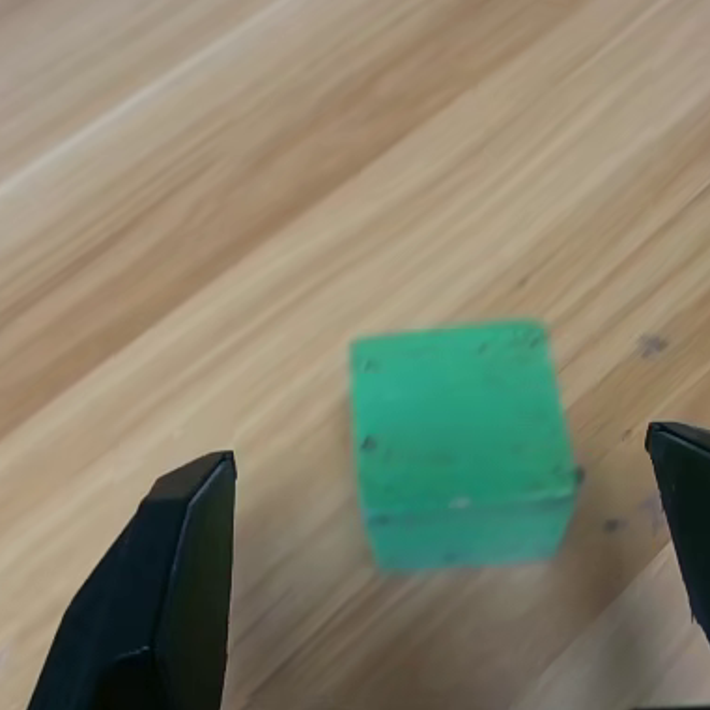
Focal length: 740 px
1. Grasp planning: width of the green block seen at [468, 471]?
~0.041 metres
